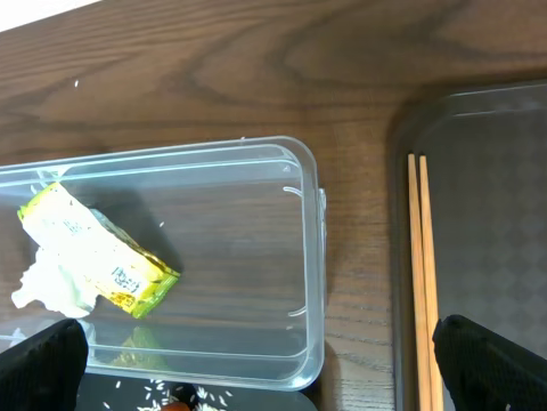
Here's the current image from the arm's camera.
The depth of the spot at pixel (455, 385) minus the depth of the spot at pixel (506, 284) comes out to -16.1 cm.
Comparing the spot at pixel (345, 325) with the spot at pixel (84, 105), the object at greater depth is the spot at pixel (84, 105).
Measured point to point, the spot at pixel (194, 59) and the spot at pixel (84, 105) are 12.4 cm apart.
